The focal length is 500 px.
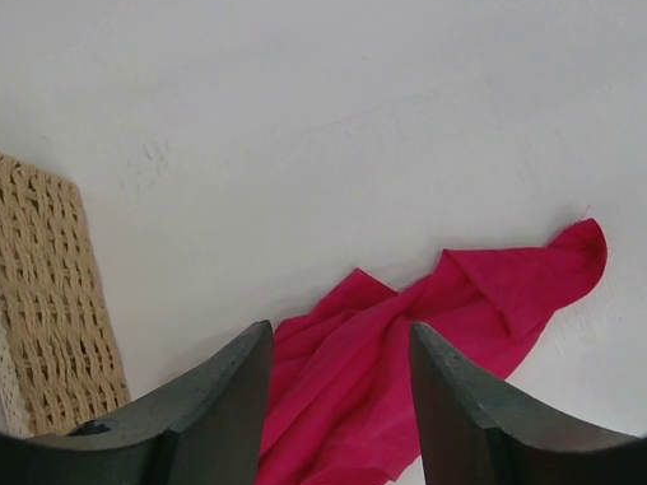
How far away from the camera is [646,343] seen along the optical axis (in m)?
0.408

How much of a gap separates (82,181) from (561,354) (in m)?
0.466

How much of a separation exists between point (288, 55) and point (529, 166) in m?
0.246

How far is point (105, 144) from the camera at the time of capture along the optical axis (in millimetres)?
491

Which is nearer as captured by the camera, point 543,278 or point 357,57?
point 543,278

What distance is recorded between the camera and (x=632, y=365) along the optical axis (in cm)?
40.6

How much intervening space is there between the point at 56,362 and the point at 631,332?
0.463 metres

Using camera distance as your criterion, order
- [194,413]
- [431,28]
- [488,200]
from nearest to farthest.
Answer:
[194,413], [488,200], [431,28]

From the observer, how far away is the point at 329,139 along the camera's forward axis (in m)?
0.468

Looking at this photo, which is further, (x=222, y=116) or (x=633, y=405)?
(x=222, y=116)

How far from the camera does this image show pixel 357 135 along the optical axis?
1.528 ft

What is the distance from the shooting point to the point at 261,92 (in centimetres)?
48.2

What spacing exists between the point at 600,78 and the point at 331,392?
1.211 feet

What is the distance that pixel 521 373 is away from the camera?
1.360 feet

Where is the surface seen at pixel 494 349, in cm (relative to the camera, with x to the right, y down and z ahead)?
(13.9, 8.7, 39.4)

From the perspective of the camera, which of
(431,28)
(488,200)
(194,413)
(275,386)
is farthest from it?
(431,28)

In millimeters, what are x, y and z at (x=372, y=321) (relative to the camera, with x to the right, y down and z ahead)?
(39, 63, 396)

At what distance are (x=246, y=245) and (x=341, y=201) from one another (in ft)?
0.313

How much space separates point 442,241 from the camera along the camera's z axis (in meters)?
0.441

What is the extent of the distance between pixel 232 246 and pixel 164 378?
13.4cm

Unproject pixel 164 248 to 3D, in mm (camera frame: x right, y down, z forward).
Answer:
(-146, 6, 467)

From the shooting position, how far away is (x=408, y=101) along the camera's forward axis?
466mm

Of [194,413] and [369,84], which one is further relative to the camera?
[369,84]
